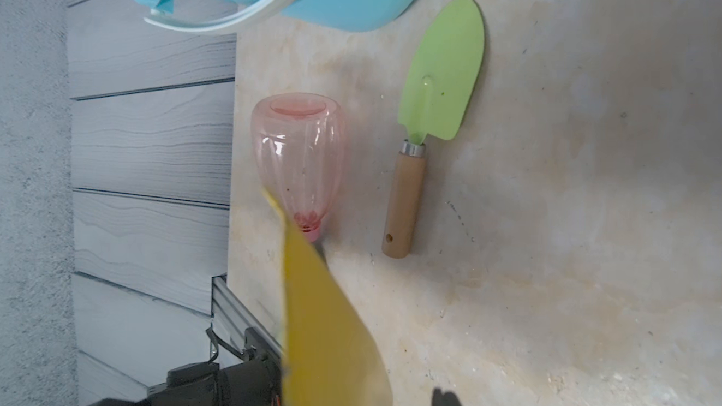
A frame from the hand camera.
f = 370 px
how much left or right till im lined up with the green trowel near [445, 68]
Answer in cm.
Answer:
3.0 centimetres right
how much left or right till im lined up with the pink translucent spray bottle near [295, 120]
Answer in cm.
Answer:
8.9 centimetres left
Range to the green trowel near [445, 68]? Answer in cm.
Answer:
26.0 centimetres
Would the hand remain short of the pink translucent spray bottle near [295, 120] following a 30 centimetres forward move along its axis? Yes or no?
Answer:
no
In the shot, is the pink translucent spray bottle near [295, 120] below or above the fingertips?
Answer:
above
